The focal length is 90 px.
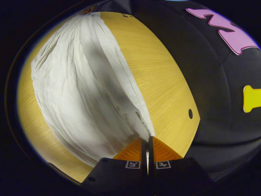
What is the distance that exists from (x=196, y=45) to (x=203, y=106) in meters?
0.422

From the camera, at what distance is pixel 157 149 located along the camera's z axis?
0.088 meters

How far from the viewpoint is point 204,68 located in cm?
29.9

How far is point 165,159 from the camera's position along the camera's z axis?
0.064m

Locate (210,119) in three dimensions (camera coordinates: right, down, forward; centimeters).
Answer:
(53.2, 16.9, 38.9)

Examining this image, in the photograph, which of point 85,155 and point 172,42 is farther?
point 172,42

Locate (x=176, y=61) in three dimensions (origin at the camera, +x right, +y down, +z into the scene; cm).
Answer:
(25.8, -24.7, 41.9)

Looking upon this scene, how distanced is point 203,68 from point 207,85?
0.112 m

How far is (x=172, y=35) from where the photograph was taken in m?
0.324

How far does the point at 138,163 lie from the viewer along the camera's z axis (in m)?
0.060

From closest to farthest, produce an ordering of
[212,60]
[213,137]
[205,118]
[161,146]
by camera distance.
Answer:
1. [161,146]
2. [212,60]
3. [213,137]
4. [205,118]

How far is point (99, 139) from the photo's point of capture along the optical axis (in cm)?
12.4

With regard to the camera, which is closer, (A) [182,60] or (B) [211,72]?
(B) [211,72]

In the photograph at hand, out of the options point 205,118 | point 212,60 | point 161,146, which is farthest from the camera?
point 205,118

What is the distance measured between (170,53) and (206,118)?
0.556 meters

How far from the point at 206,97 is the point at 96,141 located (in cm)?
56.3

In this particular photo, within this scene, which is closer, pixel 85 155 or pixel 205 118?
pixel 85 155

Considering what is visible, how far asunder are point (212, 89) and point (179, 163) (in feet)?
1.603

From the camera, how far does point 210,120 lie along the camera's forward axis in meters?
0.386

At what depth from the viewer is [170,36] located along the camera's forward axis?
0.335 meters

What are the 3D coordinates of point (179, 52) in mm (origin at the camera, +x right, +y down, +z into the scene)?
(258, -294, 366)

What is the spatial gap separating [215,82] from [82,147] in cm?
56.6

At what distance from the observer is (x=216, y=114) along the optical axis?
0.337 metres
